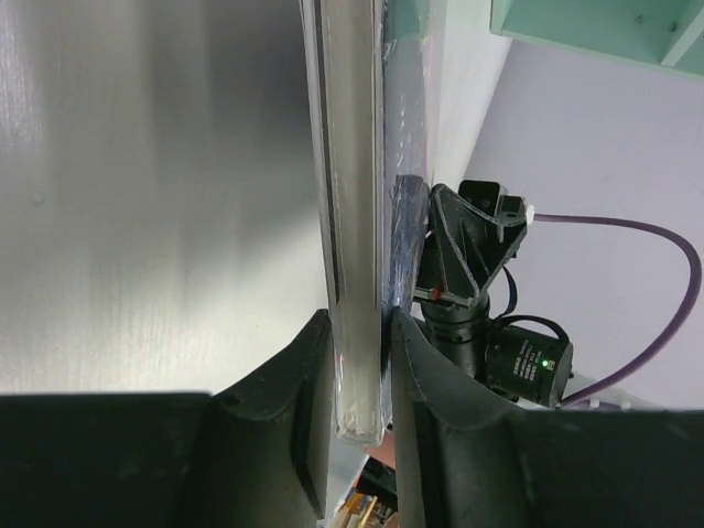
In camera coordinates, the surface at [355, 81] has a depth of 3.7 inches.
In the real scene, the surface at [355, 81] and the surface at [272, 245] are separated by 5.5 inches, point to point.
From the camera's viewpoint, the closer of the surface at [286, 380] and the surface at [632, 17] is the surface at [286, 380].
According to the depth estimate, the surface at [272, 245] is 8.9 inches from the camera.
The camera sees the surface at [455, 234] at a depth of 11.5 inches.
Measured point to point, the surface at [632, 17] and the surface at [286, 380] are 21.4 inches apart.
